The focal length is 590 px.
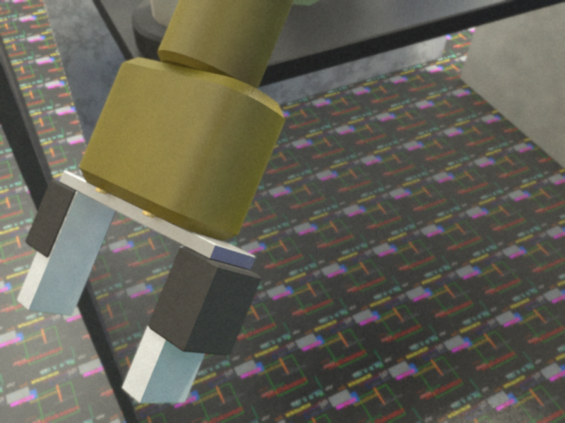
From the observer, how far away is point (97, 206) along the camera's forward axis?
10.91 inches

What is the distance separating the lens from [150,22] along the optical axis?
0.65 meters

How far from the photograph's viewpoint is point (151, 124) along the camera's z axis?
9.32 inches

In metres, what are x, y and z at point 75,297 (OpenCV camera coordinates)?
(-0.099, 0.041, 0.283)

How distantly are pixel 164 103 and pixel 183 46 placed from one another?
24mm

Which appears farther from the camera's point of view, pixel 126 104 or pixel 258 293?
pixel 258 293

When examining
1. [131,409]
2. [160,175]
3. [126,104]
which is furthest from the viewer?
[131,409]

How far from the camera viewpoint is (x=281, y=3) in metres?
0.24

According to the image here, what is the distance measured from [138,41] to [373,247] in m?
1.12

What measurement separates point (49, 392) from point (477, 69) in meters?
1.70

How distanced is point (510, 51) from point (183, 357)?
1.97 meters

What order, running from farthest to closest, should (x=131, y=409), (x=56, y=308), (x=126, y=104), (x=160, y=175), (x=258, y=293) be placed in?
(x=258, y=293)
(x=131, y=409)
(x=56, y=308)
(x=126, y=104)
(x=160, y=175)

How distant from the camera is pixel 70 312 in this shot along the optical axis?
28.4cm

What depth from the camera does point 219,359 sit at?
1.41 metres

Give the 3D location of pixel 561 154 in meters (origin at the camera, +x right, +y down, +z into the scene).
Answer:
(0.885, -0.182, 1.880)

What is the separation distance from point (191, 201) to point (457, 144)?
1.85m

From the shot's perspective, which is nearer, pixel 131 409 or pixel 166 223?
pixel 166 223

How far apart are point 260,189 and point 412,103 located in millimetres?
682

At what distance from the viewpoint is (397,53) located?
2.16 m

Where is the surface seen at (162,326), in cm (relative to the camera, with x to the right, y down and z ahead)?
(-4.4, 4.2, 21.5)

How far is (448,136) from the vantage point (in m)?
1.98

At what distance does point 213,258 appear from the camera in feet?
0.70
